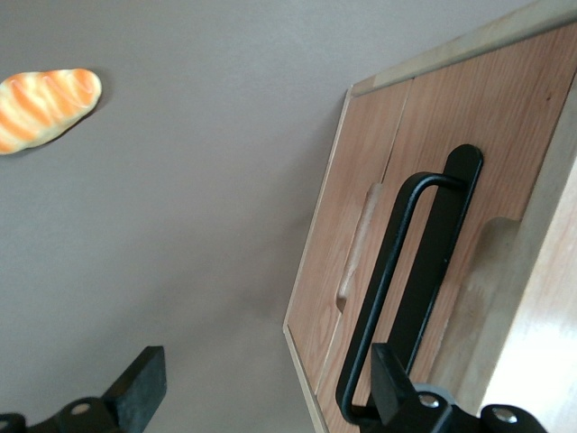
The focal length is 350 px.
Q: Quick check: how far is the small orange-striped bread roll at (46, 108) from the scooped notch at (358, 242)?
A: The small orange-striped bread roll at (46, 108) and the scooped notch at (358, 242) sit about 33.5 cm from each other.
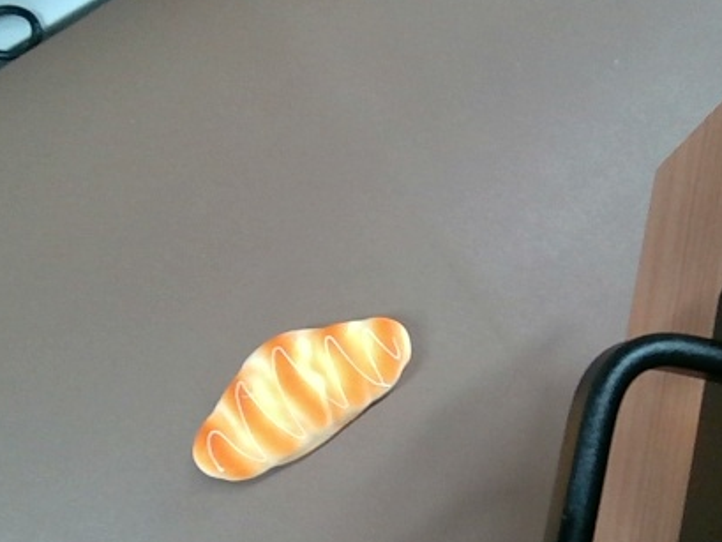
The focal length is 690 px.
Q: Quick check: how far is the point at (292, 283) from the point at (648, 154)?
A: The point at (292, 283) and the point at (648, 154) sit about 22.8 cm from each other.
